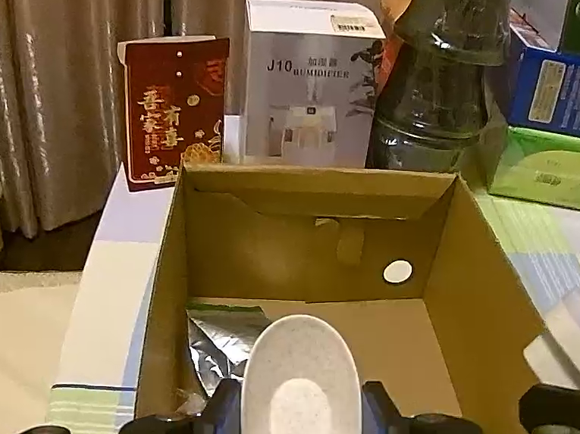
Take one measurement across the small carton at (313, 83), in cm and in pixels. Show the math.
Real size ≈ 13.0 cm
Edge pixels: (245, 80), (375, 86)
Size in pixels = √((375 - 245)² + (86 - 80)²) = 130 px
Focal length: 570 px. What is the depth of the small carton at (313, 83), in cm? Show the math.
Depth = focal length · real size / size in pixels = 570 · 13.0 / 130 = 57.0 cm
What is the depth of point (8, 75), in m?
1.369
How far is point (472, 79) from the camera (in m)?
0.556
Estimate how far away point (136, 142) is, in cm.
54.8
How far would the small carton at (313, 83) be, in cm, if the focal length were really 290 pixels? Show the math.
Depth = focal length · real size / size in pixels = 290 · 13.0 / 130 = 29.0 cm
